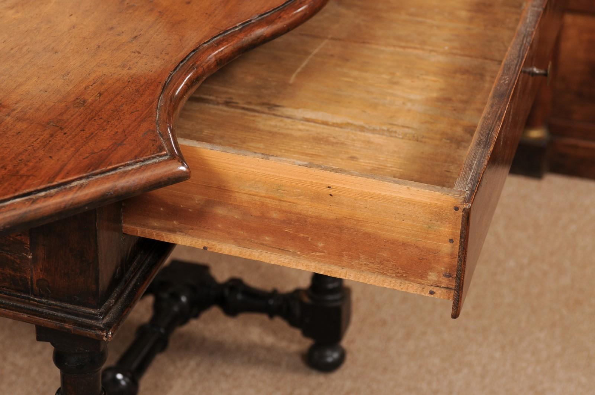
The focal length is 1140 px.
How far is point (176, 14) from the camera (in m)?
1.394
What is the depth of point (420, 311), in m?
2.075
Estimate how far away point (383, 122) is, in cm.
146.9
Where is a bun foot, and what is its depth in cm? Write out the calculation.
Location: (325, 357)
Opposite edges: (306, 358), (344, 356)
Size in the image = sqrt((344 - 306)^2 + (358 - 356)^2) = 38 px
True size ≈ 6.5 cm
Depth = focal length * true size / size in the image = 1140 * 6.5 / 38 = 195.0 cm
